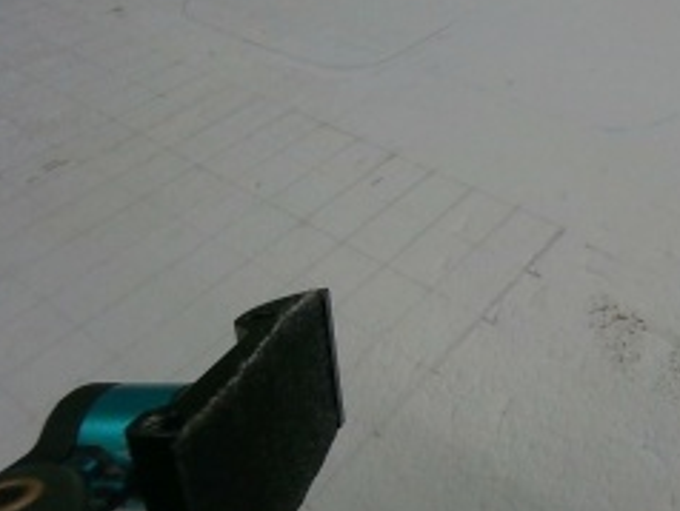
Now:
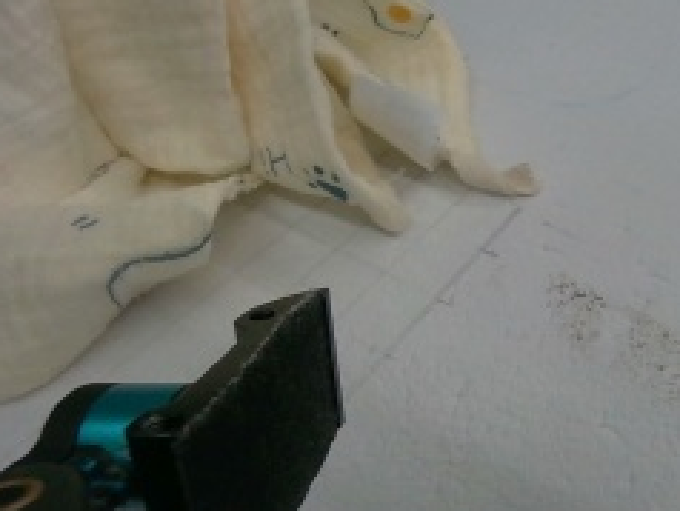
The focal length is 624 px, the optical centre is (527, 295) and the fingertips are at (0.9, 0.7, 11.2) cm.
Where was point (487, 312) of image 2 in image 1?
[530, 332]
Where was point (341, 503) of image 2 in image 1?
out of view
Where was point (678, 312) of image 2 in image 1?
out of view
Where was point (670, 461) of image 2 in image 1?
out of view
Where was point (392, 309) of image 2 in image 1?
[438, 326]
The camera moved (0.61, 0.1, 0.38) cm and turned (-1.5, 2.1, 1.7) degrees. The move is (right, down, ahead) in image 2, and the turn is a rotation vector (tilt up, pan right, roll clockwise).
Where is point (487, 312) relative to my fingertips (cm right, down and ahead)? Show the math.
Same point in image 1: (530, 332)
Lens distortion: small
Corrected for the turn = (530, 332) rotated by (1.5, -2.1, -1.7) degrees = (508, 316)
Parallax in x = 508 − 487 = 21 px
Pixels from centre = 508 − 527 = -19 px
Depth = (focal length × move right − pixels from centre × move ahead) / parallax = (624 × 0.61 − (-19) × 0.38) / 21 = (380.64 − (-7.22)) / 21 = 387.86 / 21 = 18.5 cm
Right of the camera = (x − centre x) × depth / focal length = (487 − 527) × 18.5 / 624 = -1.2 cm
Down from the camera = (y − centre y) × depth / focal length = (312 − 295) × 18.5 / 624 = 0.5 cm
From the fingertips = (right, down, depth) − fingertips = (-1.2, 0.5, 18.5) − (0.9, 0.7, 11.2) = (-2.1, -0.2, 7.3) cm
Is that point where the fingertips would close? no
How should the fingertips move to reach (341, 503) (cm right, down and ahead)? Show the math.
Same point in image 1: out of view, so can't triangulate
Depth by eye ≈ 14.3 cm
Right of the camera = (x − centre x) × depth / focal length = (341 − 527) × 14.3 / 624 = -4.3 cm
Down from the camera = (y − centre y) × depth / focal length = (503 − 295) × 14.3 / 624 = 4.8 cm
From the fingertips = (right, down, depth) − fingertips = (-4.3, 4.8, 14.3) − (0.9, 0.7, 11.2) = (-5.2, 4.1, 3.1) cm
Is that point where the fingertips would close? no
